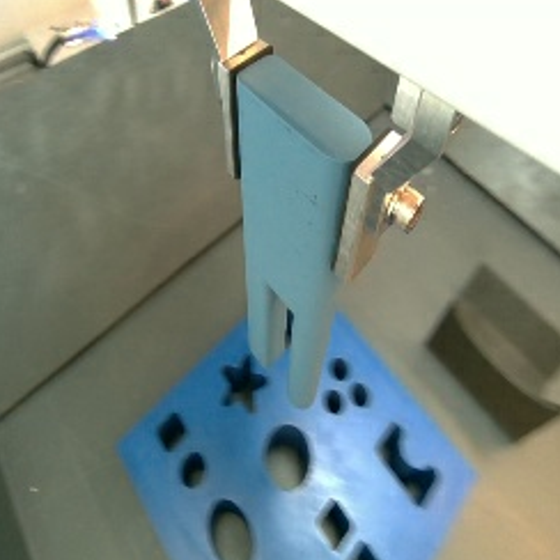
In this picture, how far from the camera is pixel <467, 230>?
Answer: 511 millimetres
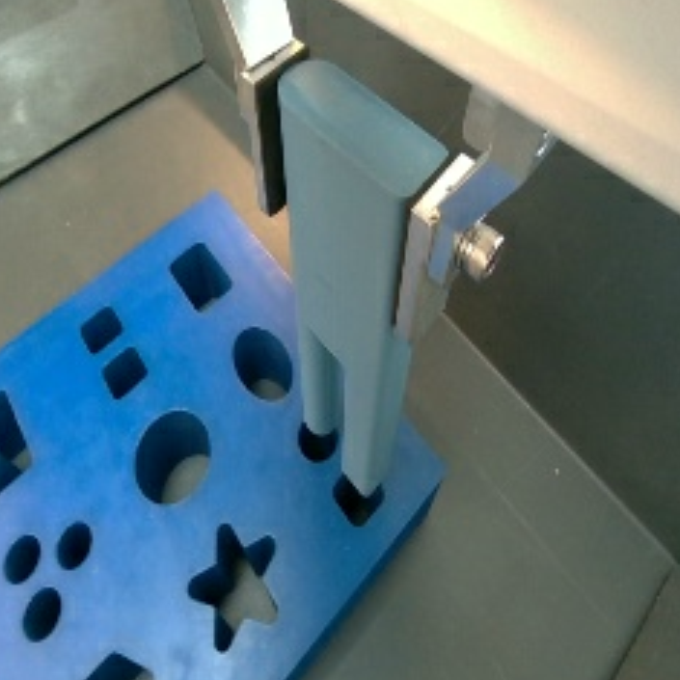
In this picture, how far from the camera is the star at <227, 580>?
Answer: 250 millimetres
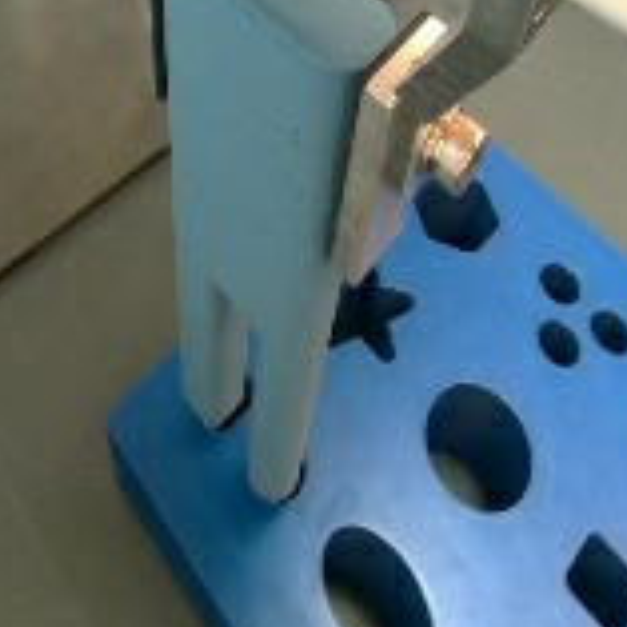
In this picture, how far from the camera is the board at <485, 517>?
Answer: 251 millimetres
